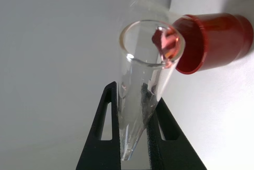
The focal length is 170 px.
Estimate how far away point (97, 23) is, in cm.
36.5
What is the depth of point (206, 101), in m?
0.347
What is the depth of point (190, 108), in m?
0.396
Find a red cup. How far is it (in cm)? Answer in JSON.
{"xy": [213, 42], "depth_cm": 21.0}
